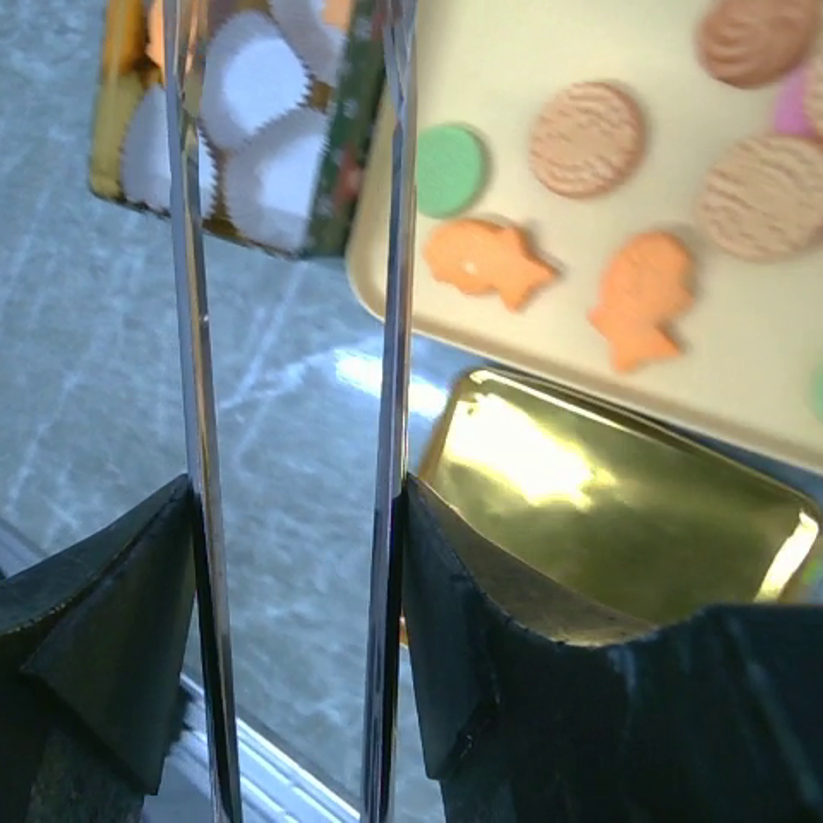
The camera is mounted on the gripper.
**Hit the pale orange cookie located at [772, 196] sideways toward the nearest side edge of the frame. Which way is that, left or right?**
Right.

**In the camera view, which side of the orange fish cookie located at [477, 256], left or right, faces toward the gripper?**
Left.

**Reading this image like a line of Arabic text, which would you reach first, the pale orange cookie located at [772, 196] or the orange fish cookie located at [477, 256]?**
The pale orange cookie.

